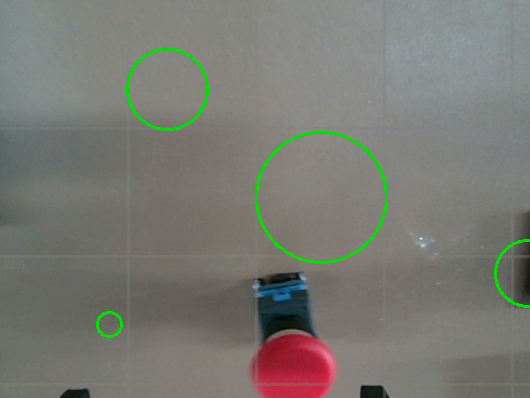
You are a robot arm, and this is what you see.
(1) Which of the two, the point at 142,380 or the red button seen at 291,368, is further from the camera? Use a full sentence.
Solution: Of the point at 142,380 and the red button seen at 291,368, the camera is farther from the point at 142,380.
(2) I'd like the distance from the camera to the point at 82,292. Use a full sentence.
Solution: From where the picture was taken, the point at 82,292 is about 0.268 m away.
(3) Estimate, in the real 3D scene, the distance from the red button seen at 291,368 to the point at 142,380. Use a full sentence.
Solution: The direct distance between the red button seen at 291,368 and the point at 142,380 works out to 0.130 m.
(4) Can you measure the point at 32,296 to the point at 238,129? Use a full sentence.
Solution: The actual distance between the point at 32,296 and the point at 238,129 is close to 0.159 m.
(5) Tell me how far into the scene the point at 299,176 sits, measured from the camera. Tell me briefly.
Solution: The camera depth at the point at 299,176 is 0.256 m.
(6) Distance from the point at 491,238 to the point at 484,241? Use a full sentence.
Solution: The distance of the point at 484,241 from the point at 491,238 is about 0.004 m.
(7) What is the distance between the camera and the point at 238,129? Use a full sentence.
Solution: In this image, the depth of the point at 238,129 is roughly 0.248 m.
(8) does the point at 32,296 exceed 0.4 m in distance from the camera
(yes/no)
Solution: No.
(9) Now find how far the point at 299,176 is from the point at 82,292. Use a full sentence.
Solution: The straight-line distance between the point at 82,292 and the point at 299,176 is 0.146 m.
